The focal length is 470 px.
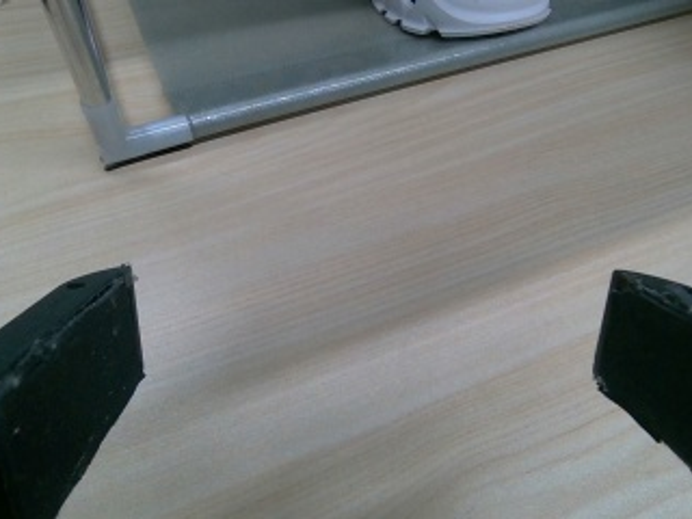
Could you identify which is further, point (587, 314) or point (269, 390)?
point (587, 314)

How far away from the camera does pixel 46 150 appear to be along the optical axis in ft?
0.609

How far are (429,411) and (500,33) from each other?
0.626 feet

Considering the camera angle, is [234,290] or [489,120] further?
[489,120]

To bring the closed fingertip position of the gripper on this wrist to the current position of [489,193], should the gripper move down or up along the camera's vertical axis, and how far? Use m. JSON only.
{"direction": "up", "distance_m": 0.034}

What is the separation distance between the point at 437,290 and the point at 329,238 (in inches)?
1.67

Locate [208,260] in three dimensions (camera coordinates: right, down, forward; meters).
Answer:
(-0.048, 0.000, 0.162)

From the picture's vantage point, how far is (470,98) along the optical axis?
221mm

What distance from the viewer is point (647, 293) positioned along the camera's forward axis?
7.9 centimetres

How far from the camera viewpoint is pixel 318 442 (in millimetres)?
132

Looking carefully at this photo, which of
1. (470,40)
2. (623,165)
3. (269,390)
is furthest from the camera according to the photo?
(470,40)

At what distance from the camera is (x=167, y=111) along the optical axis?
0.202 m

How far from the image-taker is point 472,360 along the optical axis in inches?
5.90

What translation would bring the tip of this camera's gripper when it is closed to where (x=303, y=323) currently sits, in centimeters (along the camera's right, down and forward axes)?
(-1.8, 1.3, 3.8)

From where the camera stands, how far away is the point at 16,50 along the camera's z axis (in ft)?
0.720

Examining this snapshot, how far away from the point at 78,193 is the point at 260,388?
4.16 inches

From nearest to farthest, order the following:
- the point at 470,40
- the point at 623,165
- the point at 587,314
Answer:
the point at 587,314 < the point at 623,165 < the point at 470,40

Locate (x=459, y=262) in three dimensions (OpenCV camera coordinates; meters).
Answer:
(0.040, 0.001, 0.170)

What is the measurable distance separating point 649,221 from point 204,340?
173 millimetres

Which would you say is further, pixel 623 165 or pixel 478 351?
pixel 623 165

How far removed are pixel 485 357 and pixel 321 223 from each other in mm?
74

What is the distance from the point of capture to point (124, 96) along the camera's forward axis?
0.206m

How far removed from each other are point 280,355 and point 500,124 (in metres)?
0.144

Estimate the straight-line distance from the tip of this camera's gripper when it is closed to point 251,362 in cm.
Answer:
5.1

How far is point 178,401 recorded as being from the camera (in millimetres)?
135

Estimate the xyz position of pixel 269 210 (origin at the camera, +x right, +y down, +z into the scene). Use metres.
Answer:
(-0.029, -0.018, 0.176)

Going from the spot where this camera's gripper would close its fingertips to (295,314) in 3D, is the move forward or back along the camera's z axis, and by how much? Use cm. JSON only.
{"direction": "forward", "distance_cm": 4.0}
